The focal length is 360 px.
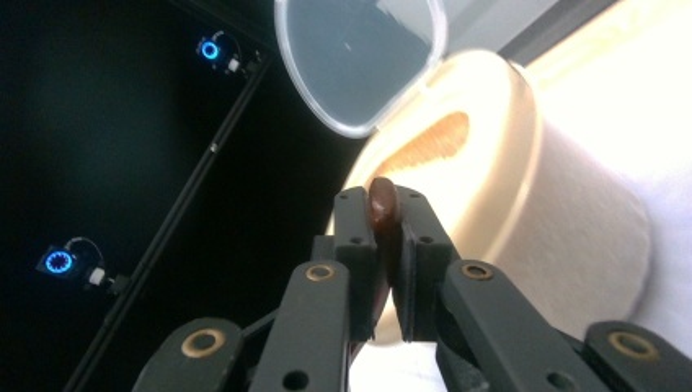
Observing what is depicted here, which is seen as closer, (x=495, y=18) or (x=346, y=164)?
(x=346, y=164)

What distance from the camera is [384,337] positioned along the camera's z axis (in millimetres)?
184

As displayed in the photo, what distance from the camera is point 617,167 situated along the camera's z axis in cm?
26.3

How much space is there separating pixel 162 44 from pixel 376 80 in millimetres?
1305

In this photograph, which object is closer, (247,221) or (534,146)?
(534,146)

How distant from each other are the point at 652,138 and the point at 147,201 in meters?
1.21

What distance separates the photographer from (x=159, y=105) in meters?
1.22

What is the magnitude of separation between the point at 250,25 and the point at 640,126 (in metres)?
1.46

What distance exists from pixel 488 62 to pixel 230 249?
1128mm

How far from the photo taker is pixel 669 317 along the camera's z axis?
19.6 centimetres

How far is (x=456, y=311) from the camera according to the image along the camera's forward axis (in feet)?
0.21

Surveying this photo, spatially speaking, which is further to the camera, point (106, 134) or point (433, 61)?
point (106, 134)

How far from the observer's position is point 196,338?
0.189 feet

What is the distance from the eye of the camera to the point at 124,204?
3.568ft

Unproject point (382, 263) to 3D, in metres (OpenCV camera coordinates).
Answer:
(0.010, 0.018, 0.093)

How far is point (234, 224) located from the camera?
3.989 feet

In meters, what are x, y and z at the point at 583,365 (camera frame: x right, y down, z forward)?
(0.033, 0.023, 0.048)

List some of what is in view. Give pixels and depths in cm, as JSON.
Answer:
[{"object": "container", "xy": [523, 196], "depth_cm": 15.3}]
